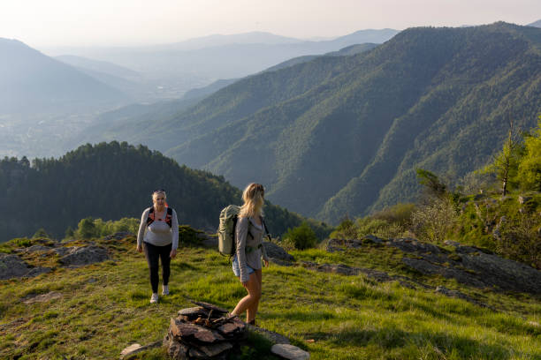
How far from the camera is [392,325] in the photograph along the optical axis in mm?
7348

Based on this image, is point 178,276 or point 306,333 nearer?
point 306,333

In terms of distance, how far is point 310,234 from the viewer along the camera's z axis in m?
31.8

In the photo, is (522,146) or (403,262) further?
(522,146)

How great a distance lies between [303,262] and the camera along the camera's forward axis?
17.1 metres

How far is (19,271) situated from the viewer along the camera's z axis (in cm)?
1550

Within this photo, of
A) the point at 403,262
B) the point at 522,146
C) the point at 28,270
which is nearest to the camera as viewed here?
the point at 28,270

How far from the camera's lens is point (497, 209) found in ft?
98.7

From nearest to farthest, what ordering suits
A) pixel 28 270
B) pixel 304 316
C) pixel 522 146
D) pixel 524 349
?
pixel 524 349
pixel 304 316
pixel 28 270
pixel 522 146

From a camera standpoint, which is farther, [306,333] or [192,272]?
[192,272]

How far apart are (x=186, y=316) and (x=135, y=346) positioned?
1.21 meters

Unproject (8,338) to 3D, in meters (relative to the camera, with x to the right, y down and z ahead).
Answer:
(-6.42, 3.89, 8.02)

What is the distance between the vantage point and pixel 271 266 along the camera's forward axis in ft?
48.3

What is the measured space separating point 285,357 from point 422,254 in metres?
17.4

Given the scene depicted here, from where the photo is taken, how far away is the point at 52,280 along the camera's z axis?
1365 cm

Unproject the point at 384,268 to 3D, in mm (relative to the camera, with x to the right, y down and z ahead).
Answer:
(6241, 4843, 17859)

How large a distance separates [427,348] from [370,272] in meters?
10.2

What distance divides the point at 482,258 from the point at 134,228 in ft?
235

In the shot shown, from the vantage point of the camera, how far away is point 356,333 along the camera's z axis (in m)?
6.92

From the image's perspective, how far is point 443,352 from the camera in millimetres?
6051

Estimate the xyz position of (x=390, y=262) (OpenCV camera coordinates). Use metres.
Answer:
(6.84, 4.72, 18.70)

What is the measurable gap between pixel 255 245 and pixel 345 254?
1359 cm

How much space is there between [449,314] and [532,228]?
20.8 m
